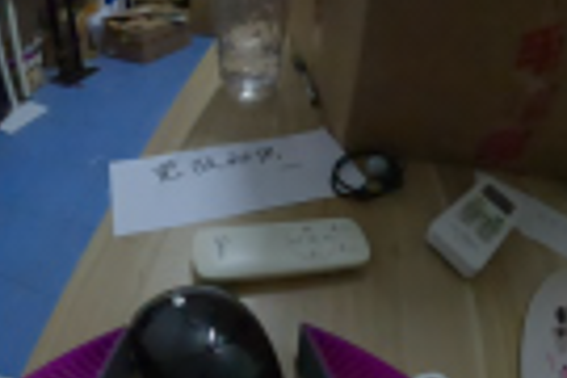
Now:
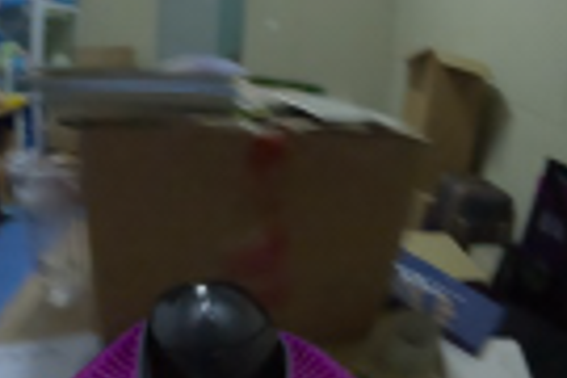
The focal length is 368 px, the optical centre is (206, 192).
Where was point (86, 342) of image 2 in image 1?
[314, 145]
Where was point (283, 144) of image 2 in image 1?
out of view
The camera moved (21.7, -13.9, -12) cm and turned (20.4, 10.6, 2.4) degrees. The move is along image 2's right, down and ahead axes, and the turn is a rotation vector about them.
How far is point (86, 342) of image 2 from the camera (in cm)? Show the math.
In image 1: (314, 145)
Lens distortion: too large to triangulate
Estimated depth ≈ 48.6 cm
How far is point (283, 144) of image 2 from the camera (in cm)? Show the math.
In image 1: out of view, so can't triangulate
Estimated depth ≈ 38.3 cm
